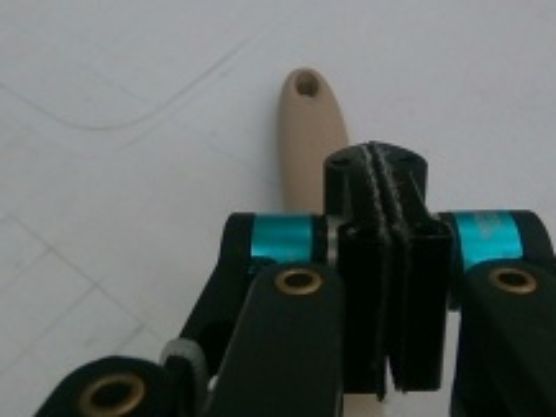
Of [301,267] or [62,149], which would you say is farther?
[62,149]

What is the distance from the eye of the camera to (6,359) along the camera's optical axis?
150 mm

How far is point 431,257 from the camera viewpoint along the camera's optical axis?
0.08m

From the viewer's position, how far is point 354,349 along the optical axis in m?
0.08

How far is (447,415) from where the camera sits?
0.455 ft

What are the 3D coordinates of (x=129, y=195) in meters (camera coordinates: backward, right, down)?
(-0.178, -0.046, -0.004)

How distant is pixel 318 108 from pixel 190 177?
0.05 meters

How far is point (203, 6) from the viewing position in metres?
0.23

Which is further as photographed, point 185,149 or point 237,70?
point 237,70

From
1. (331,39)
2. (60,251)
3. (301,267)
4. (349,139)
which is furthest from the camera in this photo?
(331,39)

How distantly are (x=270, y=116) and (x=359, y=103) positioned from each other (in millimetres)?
33

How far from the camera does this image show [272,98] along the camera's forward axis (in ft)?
0.65

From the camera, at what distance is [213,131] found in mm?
191

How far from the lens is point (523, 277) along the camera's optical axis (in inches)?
2.74

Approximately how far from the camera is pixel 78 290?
16.0cm

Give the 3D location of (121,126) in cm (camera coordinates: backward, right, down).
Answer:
(-19.3, -5.3, -2.8)

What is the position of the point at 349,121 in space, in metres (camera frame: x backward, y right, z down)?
(-0.192, 0.025, -0.031)

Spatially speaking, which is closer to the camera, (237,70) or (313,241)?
(313,241)

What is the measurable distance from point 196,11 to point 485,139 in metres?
0.13

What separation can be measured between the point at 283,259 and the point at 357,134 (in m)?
0.11

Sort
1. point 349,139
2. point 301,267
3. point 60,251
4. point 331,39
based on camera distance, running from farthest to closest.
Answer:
1. point 331,39
2. point 349,139
3. point 60,251
4. point 301,267

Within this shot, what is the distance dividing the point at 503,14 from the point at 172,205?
0.516 feet

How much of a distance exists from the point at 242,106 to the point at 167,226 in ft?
0.17
